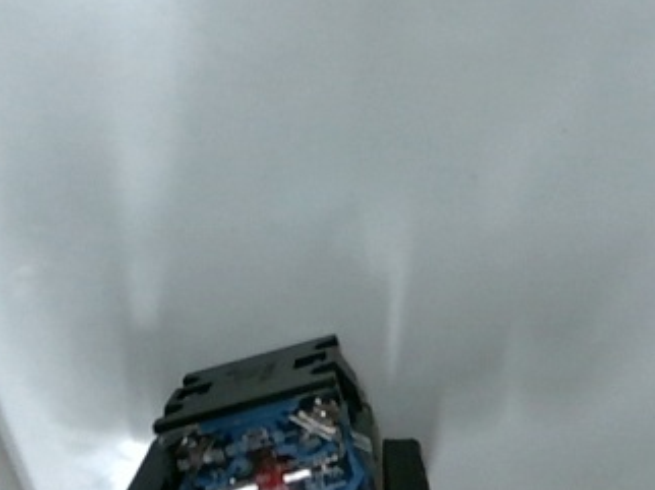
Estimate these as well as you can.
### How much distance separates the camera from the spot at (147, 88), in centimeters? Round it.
16

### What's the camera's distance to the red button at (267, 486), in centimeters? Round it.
14

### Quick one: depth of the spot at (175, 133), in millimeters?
159

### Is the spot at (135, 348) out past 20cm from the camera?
No

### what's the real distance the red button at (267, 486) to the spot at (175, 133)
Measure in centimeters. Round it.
7

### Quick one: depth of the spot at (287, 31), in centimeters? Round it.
15

